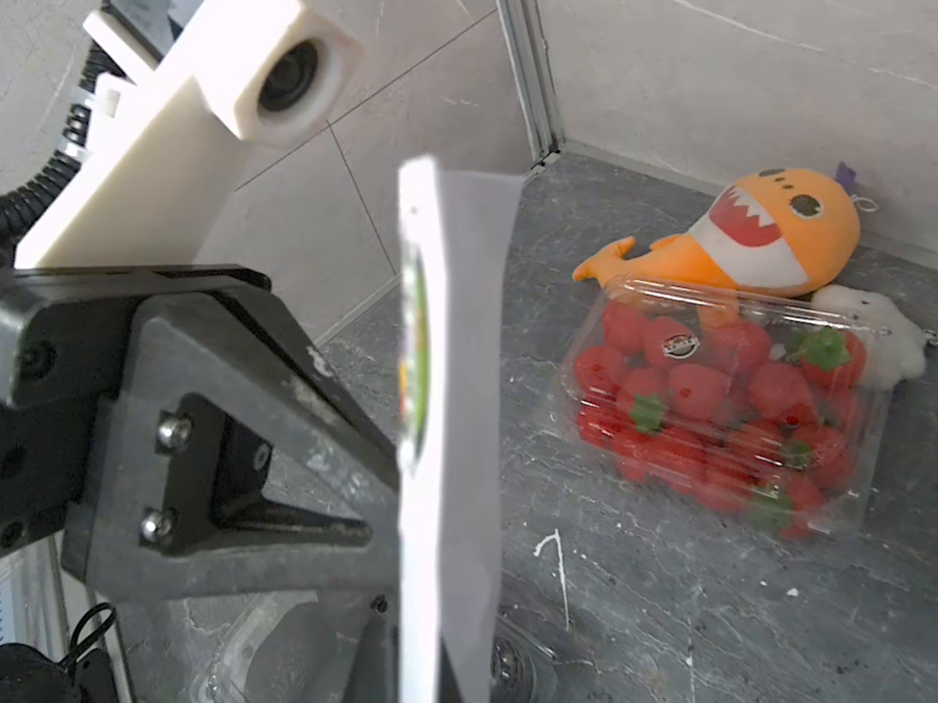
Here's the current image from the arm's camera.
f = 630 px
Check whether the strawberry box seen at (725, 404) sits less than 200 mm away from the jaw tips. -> No
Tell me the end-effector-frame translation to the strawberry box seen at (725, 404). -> Right 216 mm, down 179 mm, forward 301 mm
